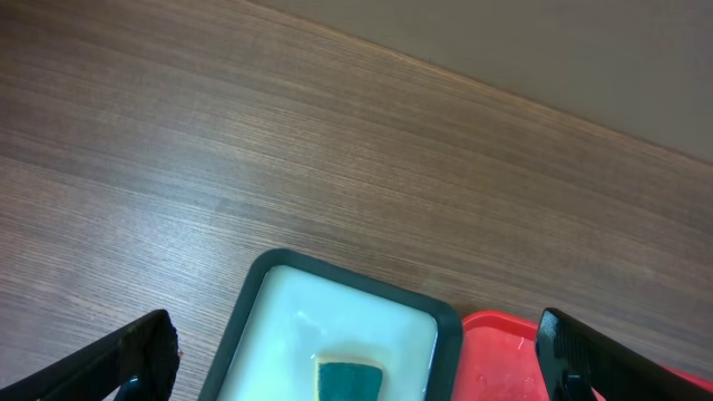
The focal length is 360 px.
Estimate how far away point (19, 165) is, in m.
0.34
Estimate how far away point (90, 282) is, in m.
0.32
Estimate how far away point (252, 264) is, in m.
0.34
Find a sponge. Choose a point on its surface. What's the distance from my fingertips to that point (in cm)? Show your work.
Where the fingertips would meet: at (353, 329), depth: about 9.5 cm
Sponge: at (350, 379), depth: about 28.8 cm
Forward = object depth - fingertip depth = 28.8 - 9.5 = 19.3 cm
Right of the fingertips: about -0.5 cm
Down from the fingertips: about 10.9 cm
Straight-line distance = sqrt(forward^2 + right^2 + down^2) = sqrt(19.3^2 + (-0.5)^2 + 10.9^2) = 22.2 cm
